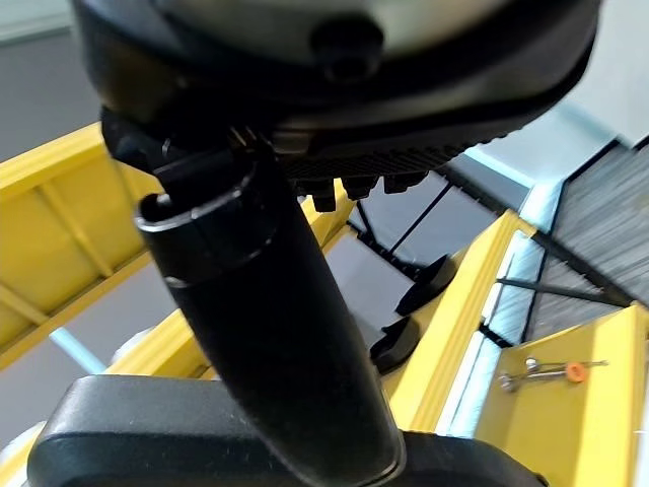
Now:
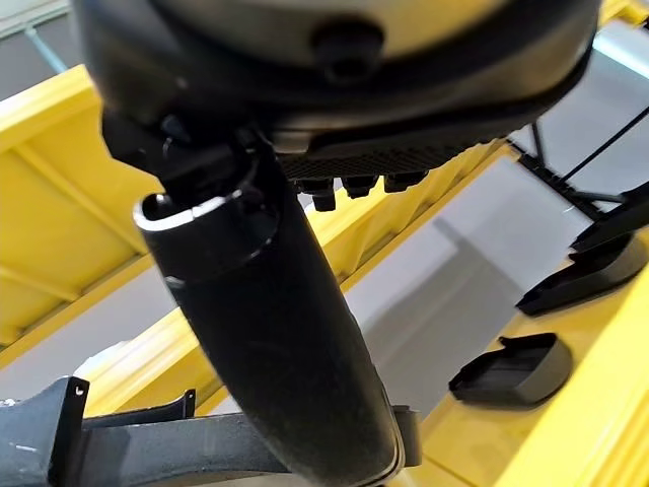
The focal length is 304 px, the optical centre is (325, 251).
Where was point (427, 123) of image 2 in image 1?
on the gripper
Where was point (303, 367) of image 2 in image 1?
on the gripper
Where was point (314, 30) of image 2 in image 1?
on the gripper
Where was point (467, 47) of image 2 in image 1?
on the gripper
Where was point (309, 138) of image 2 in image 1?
on the gripper
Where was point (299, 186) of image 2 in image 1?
on the gripper
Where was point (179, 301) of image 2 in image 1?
on the gripper
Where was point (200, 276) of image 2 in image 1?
on the gripper
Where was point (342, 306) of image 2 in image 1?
on the gripper
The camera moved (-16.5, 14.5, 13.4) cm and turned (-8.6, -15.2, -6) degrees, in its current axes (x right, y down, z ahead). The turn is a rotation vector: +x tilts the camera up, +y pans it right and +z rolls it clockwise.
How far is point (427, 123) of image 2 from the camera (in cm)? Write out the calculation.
Match in image 1: it moves with the camera, so can't triangulate
Depth ≈ 6.0 cm
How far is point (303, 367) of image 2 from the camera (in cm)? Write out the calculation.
Match in image 1: it moves with the camera, so can't triangulate
Depth ≈ 7.1 cm
